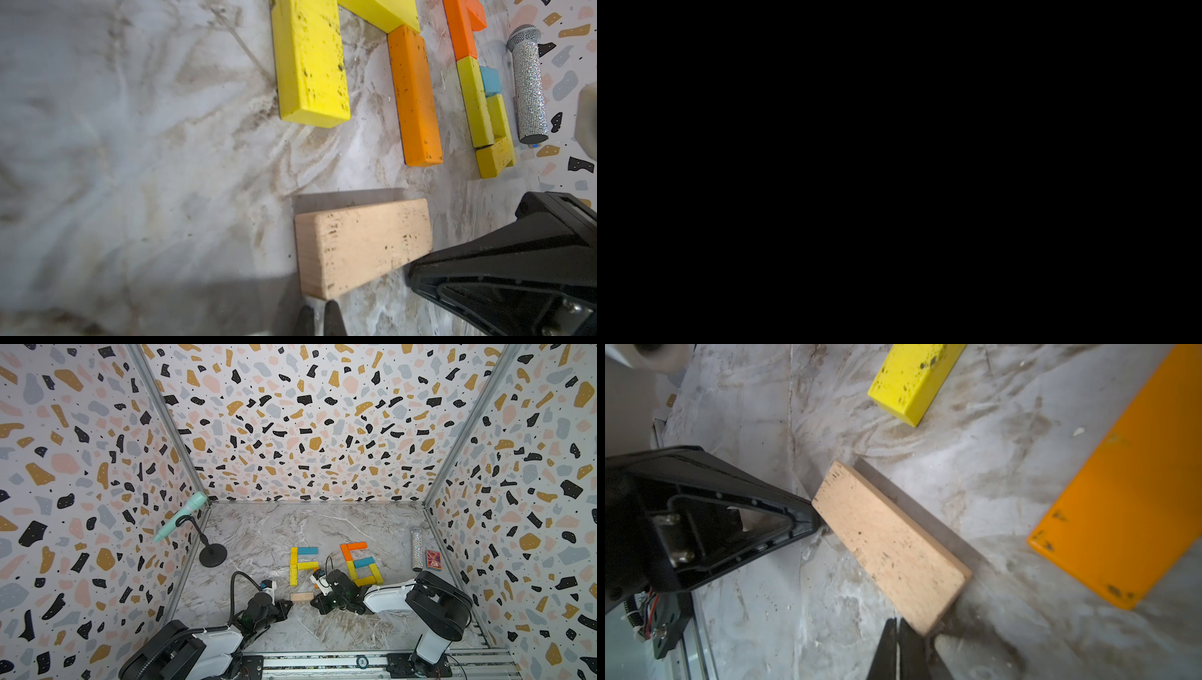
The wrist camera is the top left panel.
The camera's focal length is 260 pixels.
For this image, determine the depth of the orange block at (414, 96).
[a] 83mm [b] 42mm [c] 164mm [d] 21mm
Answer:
c
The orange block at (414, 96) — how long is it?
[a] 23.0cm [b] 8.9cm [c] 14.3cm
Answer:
b
